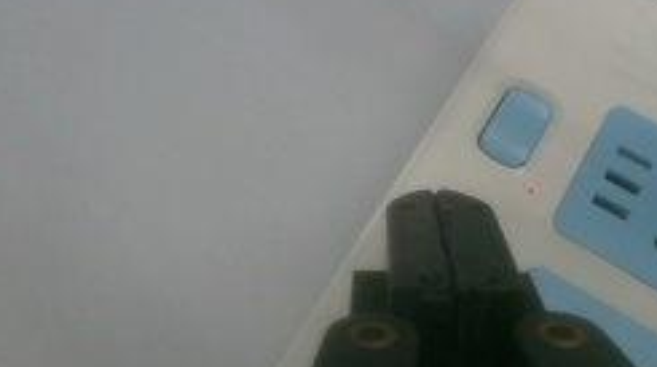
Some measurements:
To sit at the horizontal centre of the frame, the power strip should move left.
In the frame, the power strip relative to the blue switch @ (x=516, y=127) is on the right.
